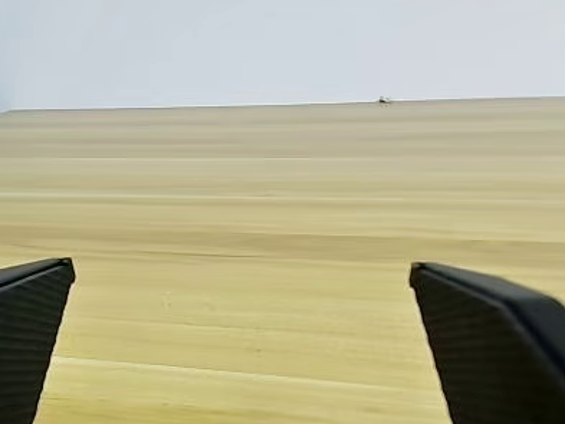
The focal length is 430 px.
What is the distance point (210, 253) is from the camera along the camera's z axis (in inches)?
10.41

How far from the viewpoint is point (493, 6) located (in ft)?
2.042

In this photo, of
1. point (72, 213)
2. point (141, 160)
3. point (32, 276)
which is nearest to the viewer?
point (32, 276)

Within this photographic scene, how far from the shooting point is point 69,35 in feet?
2.191

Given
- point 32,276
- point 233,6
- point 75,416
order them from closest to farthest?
point 32,276 → point 75,416 → point 233,6

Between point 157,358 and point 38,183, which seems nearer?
point 157,358

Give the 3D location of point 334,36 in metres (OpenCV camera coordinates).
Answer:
(0.072, -0.253, 0.655)

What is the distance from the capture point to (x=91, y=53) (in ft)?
2.225

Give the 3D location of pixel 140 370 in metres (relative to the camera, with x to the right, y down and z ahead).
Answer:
(-0.058, 0.064, 0.168)

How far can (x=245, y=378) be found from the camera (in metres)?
0.169

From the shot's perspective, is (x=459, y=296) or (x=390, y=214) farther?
(x=390, y=214)

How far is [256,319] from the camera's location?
206 millimetres

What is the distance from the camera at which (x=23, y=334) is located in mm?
73

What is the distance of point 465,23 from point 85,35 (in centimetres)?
55.6

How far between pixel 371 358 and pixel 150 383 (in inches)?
3.58

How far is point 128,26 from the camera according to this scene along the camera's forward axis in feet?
2.167

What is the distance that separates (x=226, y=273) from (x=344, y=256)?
72 mm

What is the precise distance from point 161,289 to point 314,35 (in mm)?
536

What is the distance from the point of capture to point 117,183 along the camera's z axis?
37.9 centimetres

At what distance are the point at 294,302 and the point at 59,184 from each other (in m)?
0.265

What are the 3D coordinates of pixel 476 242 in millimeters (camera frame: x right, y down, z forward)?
(116, 19, 282)

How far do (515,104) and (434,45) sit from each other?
0.141 m

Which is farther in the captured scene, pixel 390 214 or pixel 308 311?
pixel 390 214
